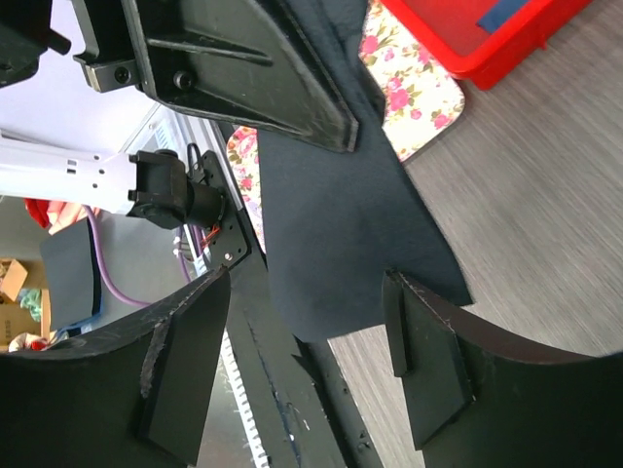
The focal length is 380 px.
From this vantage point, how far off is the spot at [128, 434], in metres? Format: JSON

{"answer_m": 0.073}

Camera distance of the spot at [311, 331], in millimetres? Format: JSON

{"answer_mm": 185}

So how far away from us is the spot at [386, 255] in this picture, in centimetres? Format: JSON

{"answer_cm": 14.1}

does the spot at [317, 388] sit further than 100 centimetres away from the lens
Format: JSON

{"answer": false}

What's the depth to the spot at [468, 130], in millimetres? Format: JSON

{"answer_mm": 379}

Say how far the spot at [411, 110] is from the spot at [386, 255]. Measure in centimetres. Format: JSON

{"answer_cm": 32.1}

